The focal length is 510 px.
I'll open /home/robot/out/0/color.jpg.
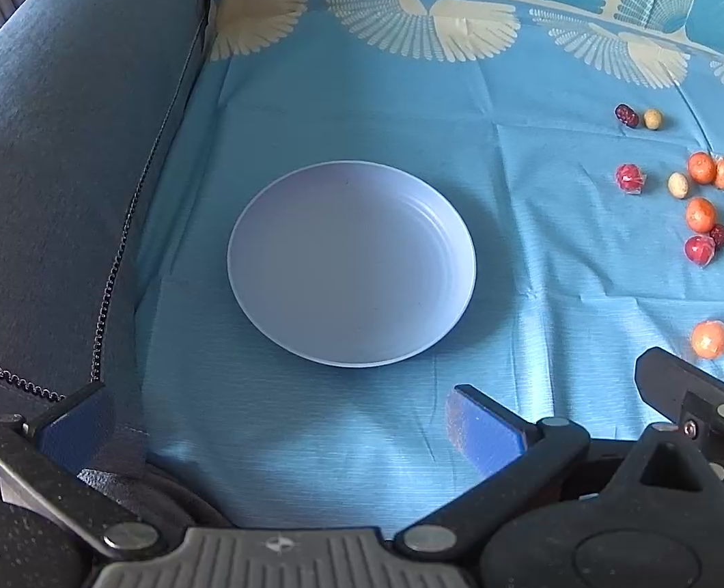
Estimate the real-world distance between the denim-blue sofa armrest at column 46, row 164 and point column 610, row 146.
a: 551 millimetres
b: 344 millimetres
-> a
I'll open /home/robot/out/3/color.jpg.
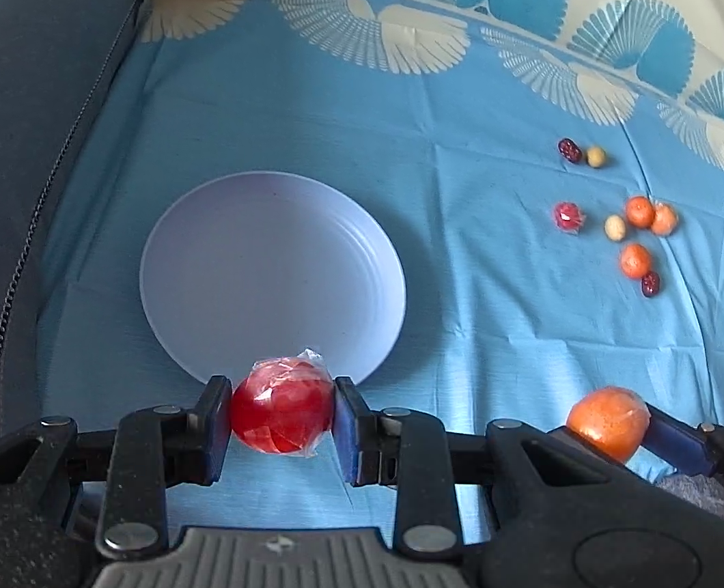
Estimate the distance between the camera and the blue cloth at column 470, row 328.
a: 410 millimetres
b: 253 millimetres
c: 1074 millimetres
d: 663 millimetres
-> a
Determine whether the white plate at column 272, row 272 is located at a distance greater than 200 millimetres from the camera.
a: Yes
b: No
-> a
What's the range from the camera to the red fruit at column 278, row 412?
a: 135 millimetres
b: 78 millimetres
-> a
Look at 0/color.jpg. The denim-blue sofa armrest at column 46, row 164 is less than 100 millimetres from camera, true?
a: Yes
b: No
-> b
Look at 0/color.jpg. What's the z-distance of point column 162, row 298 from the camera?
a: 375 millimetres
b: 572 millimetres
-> a
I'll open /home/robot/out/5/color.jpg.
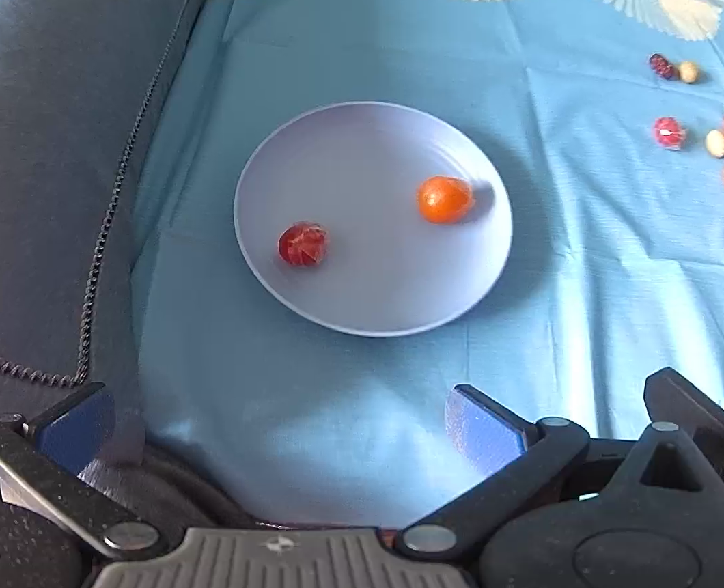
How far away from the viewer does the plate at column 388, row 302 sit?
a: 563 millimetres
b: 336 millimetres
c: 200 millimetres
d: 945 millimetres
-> b
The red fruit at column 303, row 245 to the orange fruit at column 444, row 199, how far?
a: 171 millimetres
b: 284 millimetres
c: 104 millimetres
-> c
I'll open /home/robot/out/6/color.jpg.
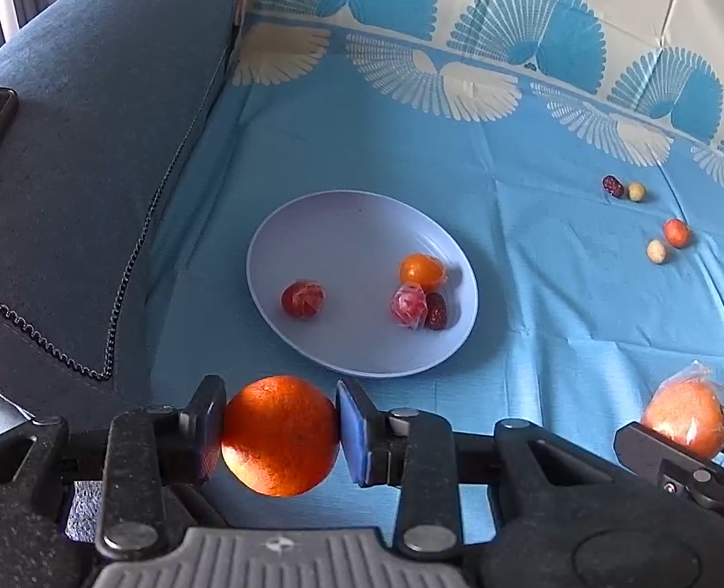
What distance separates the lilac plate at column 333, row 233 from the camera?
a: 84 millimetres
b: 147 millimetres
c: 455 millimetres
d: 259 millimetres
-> c
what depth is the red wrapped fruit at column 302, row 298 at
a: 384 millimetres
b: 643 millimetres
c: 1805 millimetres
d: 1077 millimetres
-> a
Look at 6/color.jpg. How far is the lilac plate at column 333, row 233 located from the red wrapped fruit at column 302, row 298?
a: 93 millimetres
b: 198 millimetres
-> a
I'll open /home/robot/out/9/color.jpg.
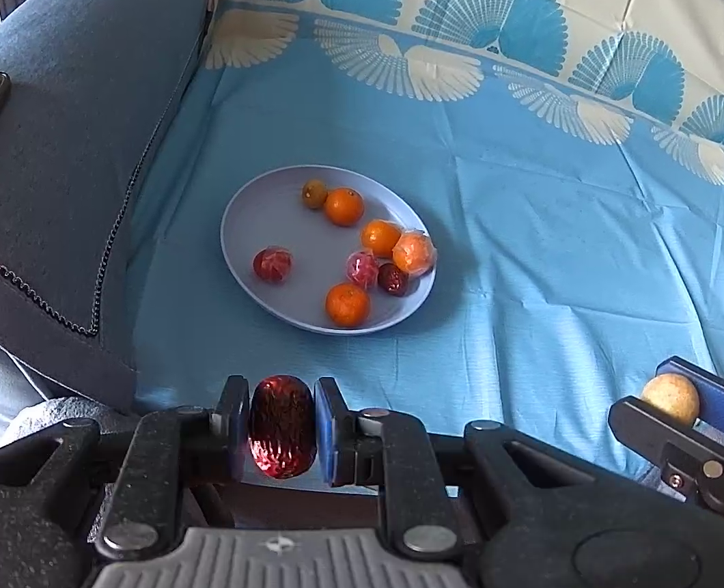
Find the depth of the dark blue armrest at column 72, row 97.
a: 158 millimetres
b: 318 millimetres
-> b
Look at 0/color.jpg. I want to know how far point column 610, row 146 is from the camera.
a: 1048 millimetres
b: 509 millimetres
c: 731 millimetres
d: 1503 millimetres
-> b
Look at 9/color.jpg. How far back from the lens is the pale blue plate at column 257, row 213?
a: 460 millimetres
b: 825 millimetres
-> a
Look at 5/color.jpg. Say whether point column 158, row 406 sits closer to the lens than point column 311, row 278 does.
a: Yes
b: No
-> a
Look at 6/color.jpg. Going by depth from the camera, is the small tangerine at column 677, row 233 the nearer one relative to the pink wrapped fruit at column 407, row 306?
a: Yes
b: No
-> b
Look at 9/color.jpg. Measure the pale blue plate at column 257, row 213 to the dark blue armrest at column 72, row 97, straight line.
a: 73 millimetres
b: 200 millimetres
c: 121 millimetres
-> b
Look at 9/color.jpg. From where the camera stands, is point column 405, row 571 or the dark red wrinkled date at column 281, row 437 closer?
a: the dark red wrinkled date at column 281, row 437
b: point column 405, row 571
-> b
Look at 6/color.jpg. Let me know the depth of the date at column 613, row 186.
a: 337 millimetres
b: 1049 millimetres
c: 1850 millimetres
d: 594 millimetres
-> d
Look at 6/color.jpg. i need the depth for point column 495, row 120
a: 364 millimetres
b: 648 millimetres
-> b
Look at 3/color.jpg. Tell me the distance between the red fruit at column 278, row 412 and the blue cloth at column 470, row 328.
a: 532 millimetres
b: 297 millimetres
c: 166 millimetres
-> b
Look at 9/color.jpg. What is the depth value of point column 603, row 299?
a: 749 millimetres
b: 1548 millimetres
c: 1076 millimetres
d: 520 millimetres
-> d
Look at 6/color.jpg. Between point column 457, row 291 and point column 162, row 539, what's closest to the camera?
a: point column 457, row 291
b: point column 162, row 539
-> b
